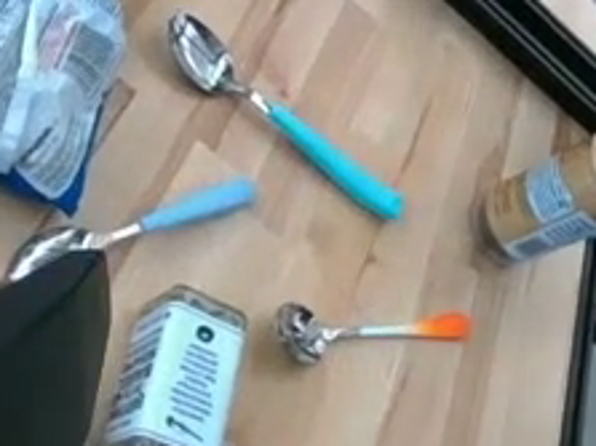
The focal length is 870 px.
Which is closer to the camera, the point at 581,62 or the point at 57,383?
the point at 57,383

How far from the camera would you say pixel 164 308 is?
41.4 centimetres

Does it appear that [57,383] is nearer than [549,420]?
Yes

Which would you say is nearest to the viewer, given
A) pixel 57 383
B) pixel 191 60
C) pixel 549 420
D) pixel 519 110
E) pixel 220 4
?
pixel 57 383

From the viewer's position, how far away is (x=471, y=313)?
0.593 meters

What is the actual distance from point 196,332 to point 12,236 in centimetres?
10.0

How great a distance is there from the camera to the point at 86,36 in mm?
412

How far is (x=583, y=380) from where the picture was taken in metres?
0.639

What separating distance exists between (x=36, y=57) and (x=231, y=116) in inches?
6.12

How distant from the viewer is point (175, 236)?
1.553 ft

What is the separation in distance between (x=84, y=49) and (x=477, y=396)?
331mm

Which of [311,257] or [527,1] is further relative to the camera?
[527,1]

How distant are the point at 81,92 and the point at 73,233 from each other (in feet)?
0.233

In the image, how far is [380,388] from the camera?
522 millimetres

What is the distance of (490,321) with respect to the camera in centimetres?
60.1

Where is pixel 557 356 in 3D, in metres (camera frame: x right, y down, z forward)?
(0.185, 0.094, 0.631)

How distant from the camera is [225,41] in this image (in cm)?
54.6

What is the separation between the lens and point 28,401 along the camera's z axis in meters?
0.085

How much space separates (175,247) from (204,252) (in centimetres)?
1.8

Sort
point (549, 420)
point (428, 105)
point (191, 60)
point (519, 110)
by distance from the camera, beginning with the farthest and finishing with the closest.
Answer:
point (519, 110), point (428, 105), point (549, 420), point (191, 60)

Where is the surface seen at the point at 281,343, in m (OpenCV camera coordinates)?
(-0.009, 0.065, 0.488)

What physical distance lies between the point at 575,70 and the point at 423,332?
34.2 cm

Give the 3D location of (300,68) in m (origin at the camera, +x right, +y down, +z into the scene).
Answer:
(0.002, -0.105, 0.579)
